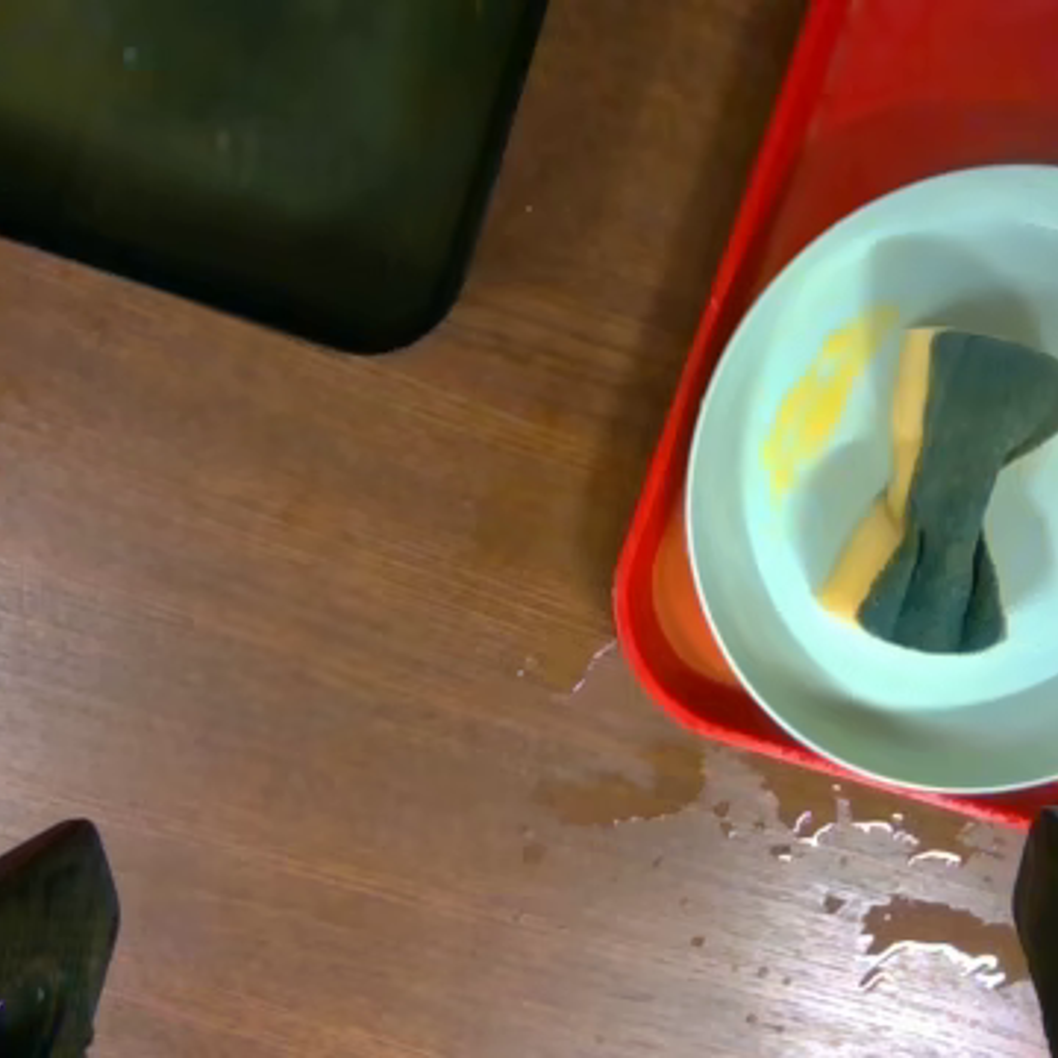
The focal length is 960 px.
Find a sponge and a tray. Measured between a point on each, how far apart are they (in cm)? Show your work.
Sponge: pixel (985, 398), depth ≈ 26.4 cm
Tray: pixel (938, 86), depth ≈ 28.2 cm
Gap across the image ≈ 9.5 cm
Depth gap = 28.2 − 26.4 = 1.8 cm
Distance = √(gap across the image² + depth gap²) = √(9.5² + 1.8²) = 9.7 cm
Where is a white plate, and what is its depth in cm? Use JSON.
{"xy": [1035, 254], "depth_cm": 28.7}
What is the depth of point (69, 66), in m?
0.263
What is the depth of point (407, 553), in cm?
29.6
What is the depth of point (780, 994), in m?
0.332
